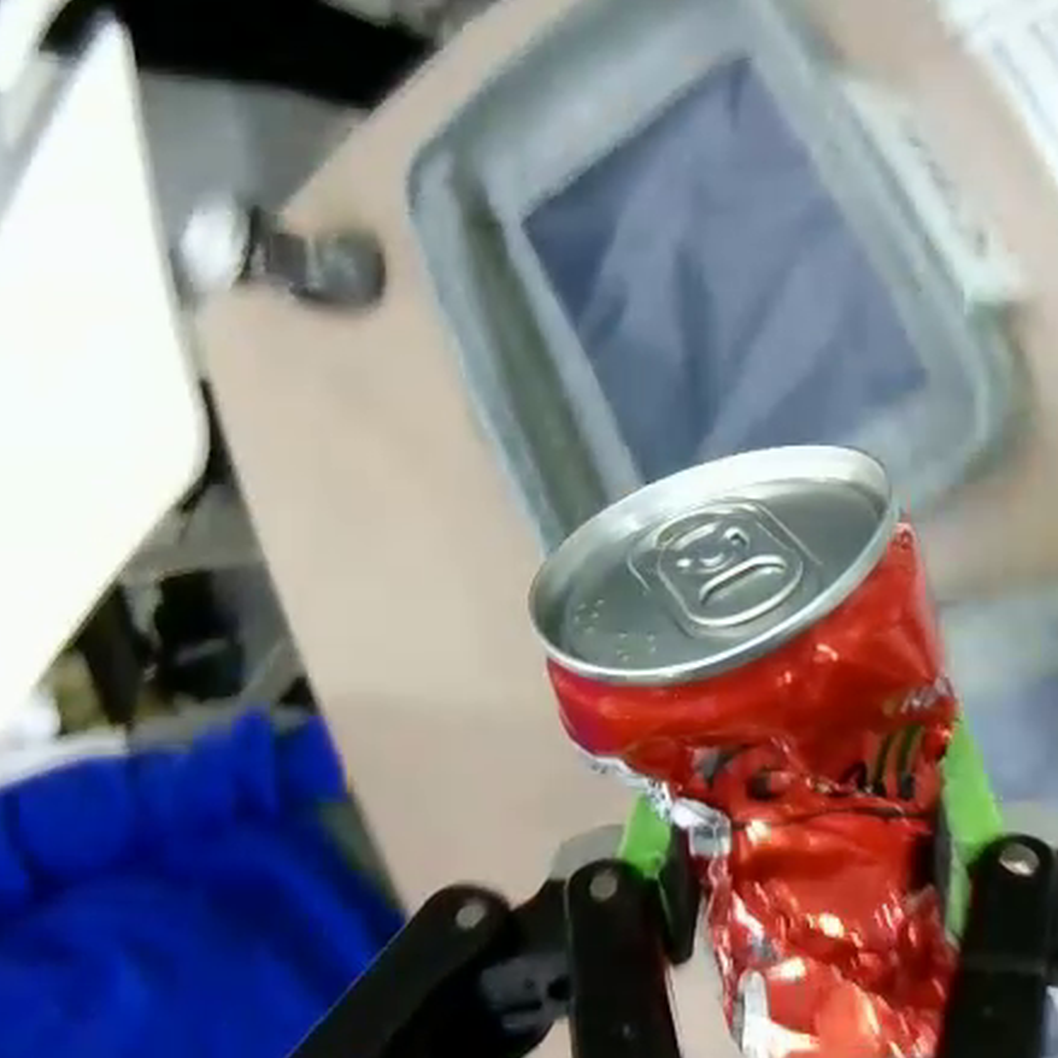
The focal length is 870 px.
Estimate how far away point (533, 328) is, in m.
0.48
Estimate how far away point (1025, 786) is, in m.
0.38
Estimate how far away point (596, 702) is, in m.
0.11
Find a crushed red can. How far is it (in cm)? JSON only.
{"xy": [738, 630], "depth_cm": 10.9}
